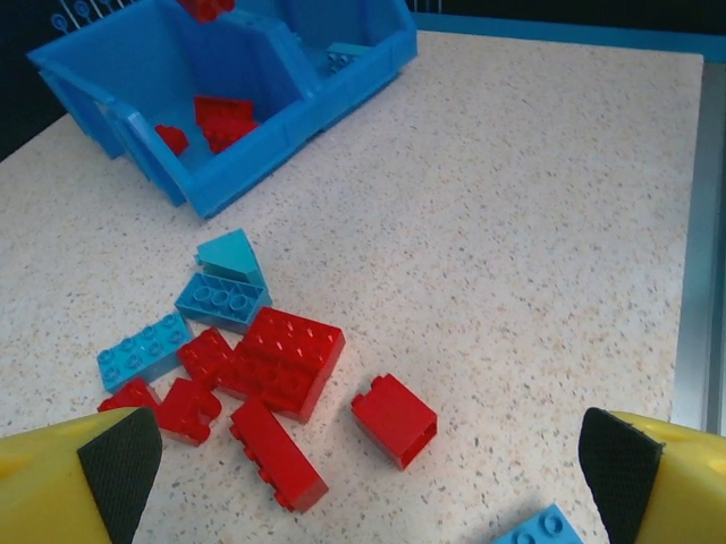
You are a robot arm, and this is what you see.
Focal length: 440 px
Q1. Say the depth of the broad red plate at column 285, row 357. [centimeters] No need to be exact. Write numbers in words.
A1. Twenty-nine centimetres

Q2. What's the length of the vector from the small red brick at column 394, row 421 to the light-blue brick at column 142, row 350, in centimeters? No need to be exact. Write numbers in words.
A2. Nineteen centimetres

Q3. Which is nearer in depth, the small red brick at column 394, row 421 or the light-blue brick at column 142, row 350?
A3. The small red brick

